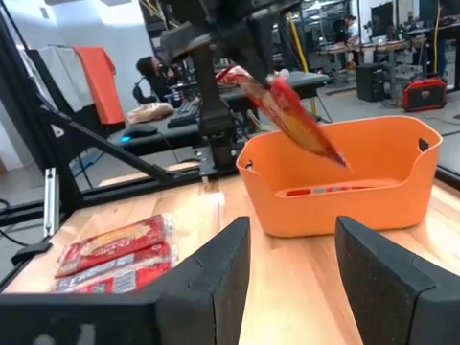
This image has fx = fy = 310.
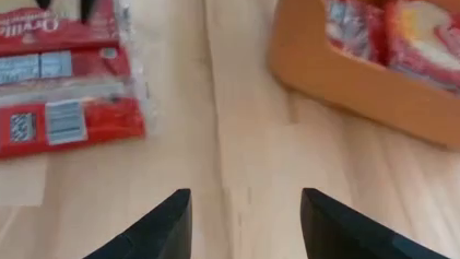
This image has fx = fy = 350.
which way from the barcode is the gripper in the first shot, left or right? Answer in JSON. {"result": "right"}
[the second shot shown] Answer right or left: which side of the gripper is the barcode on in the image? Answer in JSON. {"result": "left"}
